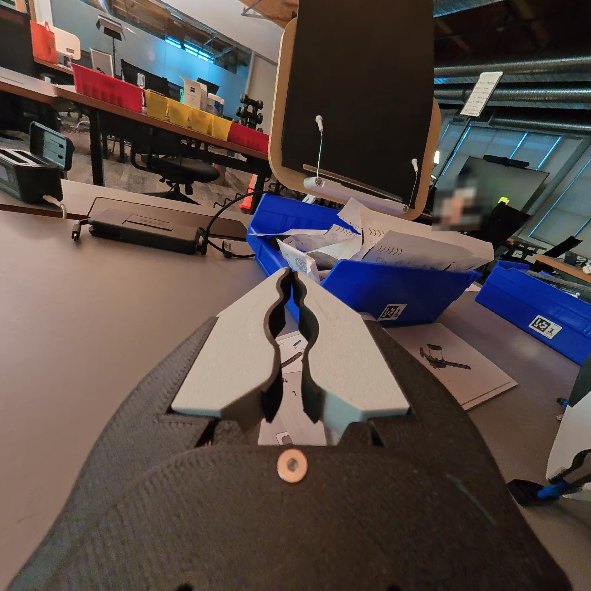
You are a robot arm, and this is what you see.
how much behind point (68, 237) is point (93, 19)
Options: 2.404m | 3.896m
3.896m

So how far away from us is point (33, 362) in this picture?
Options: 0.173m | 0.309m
0.173m

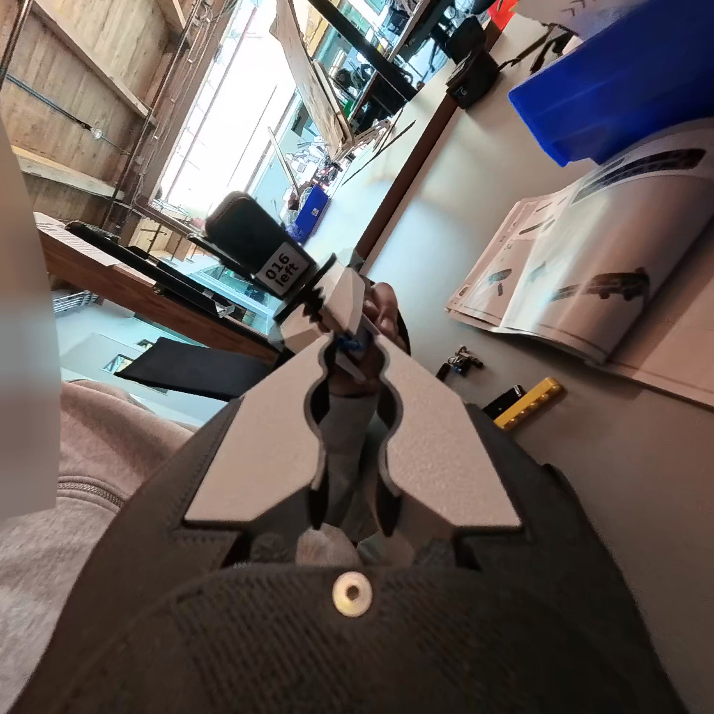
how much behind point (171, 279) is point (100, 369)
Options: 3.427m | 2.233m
3.427m

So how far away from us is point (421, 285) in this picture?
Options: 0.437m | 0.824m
0.437m

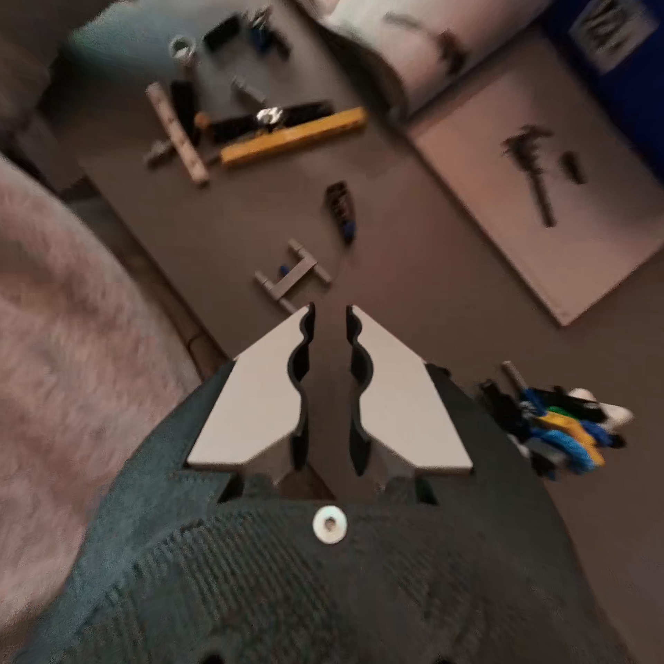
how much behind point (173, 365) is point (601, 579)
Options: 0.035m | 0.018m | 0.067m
0.035m

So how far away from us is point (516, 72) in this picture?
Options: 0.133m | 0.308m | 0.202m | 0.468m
0.202m

